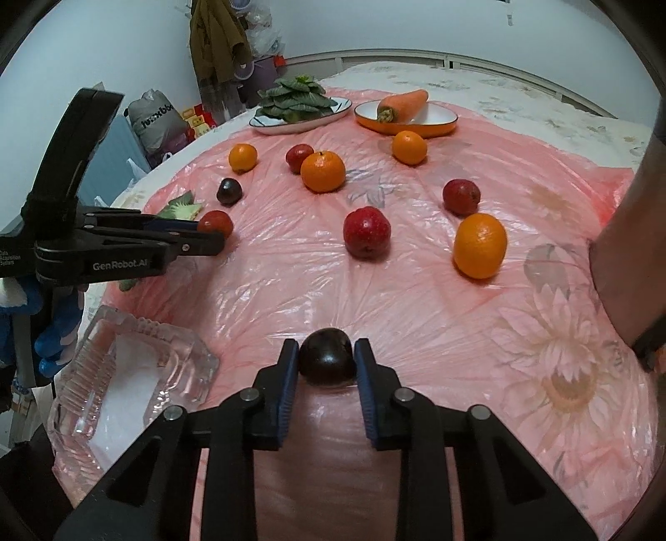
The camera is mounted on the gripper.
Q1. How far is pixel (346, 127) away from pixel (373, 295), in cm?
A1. 30.1 cm.

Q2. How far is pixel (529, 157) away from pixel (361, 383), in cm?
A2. 36.5 cm.

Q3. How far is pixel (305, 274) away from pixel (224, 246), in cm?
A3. 8.3 cm.

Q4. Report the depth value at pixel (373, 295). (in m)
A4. 0.152 m.

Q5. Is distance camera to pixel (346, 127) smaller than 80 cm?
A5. Yep.

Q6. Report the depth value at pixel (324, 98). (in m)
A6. 0.360 m.

